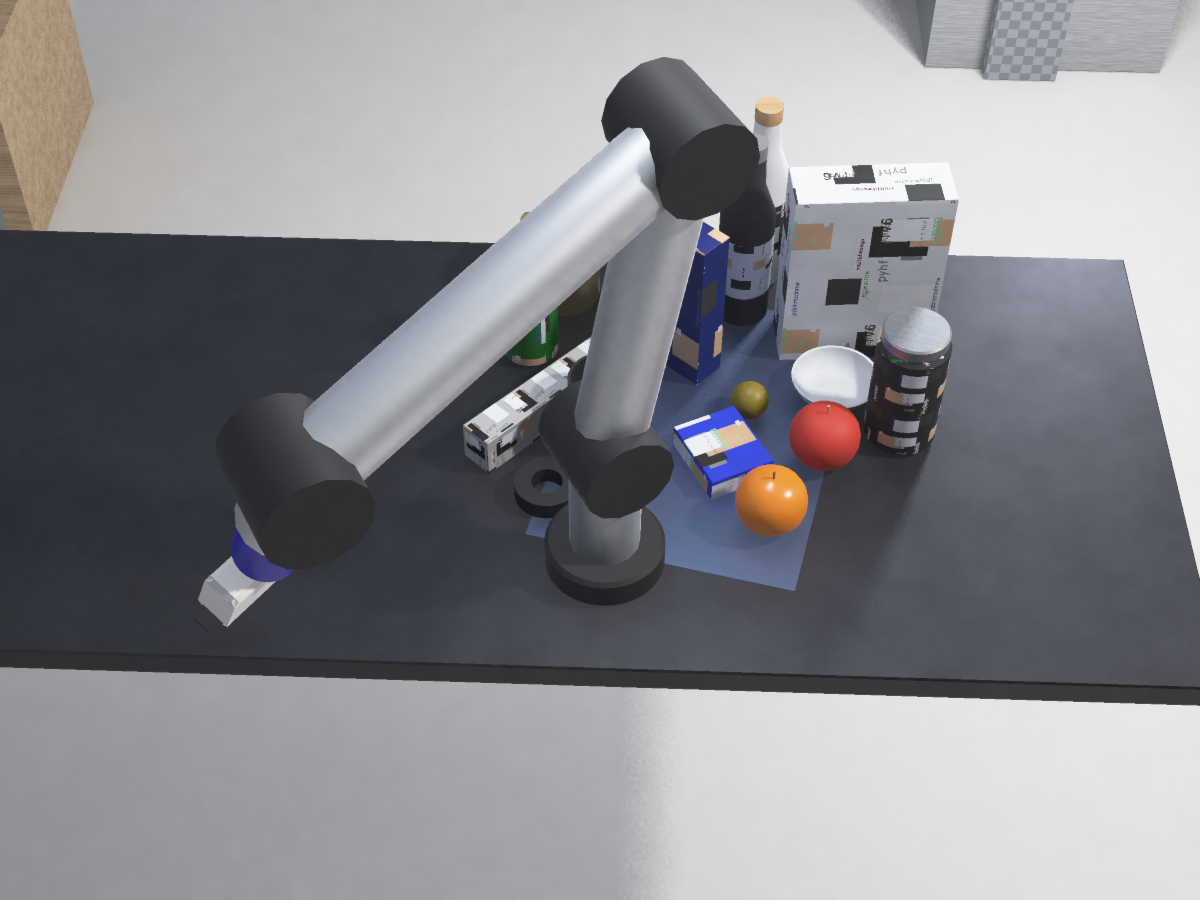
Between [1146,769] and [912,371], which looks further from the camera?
[1146,769]

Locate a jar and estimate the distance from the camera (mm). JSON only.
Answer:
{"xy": [908, 380], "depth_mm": 1784}

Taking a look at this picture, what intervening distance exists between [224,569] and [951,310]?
93.8 cm

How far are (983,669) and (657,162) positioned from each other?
612 millimetres

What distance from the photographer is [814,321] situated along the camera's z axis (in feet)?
6.312

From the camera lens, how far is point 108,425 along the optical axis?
1.896m

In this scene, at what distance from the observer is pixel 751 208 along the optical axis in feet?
6.193

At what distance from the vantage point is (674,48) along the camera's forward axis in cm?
375.1

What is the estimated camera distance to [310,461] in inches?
50.81

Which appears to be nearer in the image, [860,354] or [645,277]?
[645,277]

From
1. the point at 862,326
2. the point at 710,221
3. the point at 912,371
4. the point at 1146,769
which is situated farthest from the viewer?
the point at 710,221

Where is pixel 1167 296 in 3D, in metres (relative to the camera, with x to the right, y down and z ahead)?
(1.021, -0.276, 3.244)

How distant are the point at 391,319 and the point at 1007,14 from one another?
2.001m

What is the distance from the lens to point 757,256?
1928 millimetres

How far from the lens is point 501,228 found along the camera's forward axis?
11.035 feet

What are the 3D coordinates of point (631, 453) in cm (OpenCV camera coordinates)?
(2.8, 0.3, 159.6)

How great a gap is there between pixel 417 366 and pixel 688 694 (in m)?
1.417

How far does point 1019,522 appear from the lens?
1810 millimetres

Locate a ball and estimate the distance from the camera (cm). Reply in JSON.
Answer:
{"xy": [750, 399], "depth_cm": 187.6}
